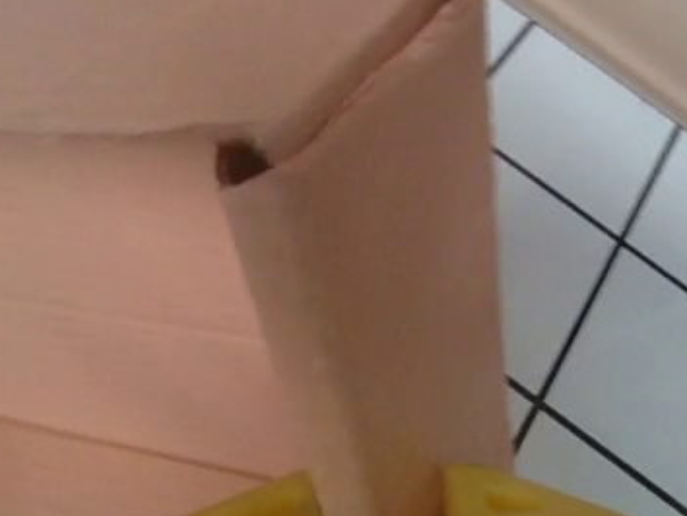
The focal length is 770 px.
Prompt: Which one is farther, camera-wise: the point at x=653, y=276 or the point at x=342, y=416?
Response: the point at x=653, y=276

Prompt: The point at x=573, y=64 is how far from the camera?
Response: roughly 0.412 m

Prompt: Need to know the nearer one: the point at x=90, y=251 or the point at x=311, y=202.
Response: the point at x=311, y=202

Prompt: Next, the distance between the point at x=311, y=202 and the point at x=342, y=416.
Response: roughly 0.020 m

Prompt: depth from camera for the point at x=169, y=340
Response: roughly 0.156 m

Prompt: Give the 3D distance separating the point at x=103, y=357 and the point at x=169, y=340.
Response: roughly 0.019 m

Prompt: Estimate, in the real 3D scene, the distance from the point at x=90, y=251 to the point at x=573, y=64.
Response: roughly 0.334 m

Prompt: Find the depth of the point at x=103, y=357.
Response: roughly 0.166 m

